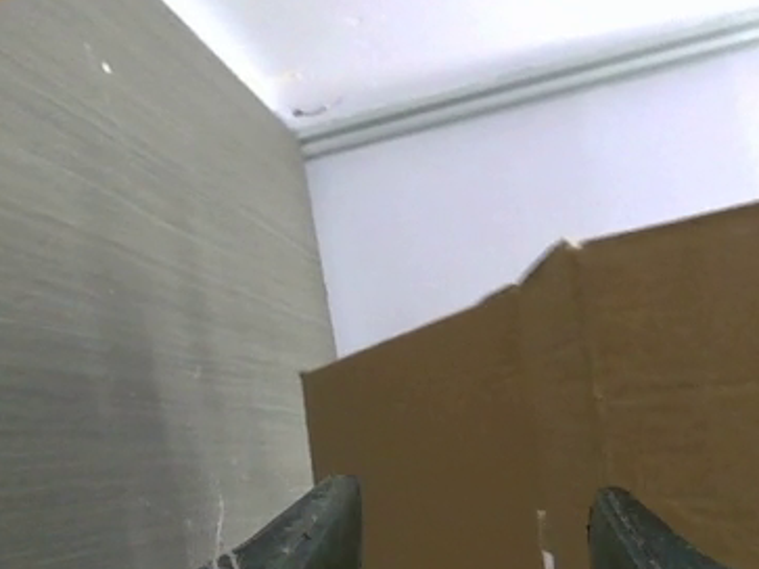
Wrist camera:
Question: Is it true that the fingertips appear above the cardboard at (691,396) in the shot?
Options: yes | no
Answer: no

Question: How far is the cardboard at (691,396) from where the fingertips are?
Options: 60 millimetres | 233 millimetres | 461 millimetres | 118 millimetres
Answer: 60 millimetres

